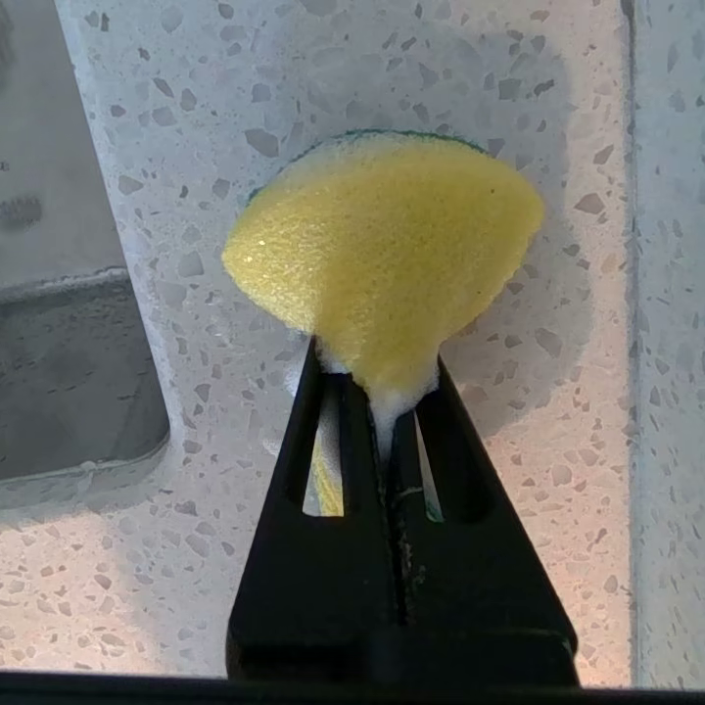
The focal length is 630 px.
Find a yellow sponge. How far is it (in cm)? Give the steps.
Location: (386, 244)
Edge pixels: (309, 334), (460, 141)
Size in pixels = √((460 − 309)² + (334 − 141)²) = 245 px
Real size ≈ 3.9 cm
Depth = focal length × real size ÷ size in pixels = 630 × 3.9 ÷ 245 = 10.0 cm
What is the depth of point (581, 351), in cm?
13.1
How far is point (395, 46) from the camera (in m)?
0.109
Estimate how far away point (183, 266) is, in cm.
12.2
